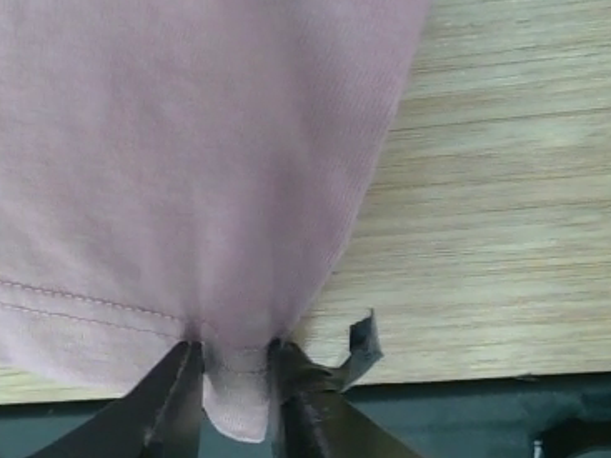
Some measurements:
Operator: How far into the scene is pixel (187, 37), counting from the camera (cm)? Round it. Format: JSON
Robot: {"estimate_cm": 11}
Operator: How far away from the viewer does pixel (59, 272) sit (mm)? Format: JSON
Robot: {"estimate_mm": 134}
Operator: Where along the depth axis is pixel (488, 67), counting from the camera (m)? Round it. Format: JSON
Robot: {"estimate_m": 0.12}
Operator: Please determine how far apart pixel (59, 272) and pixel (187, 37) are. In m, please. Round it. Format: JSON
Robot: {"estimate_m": 0.06}
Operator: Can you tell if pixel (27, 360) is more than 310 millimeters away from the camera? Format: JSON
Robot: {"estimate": false}
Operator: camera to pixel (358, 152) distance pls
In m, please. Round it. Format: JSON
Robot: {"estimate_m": 0.12}
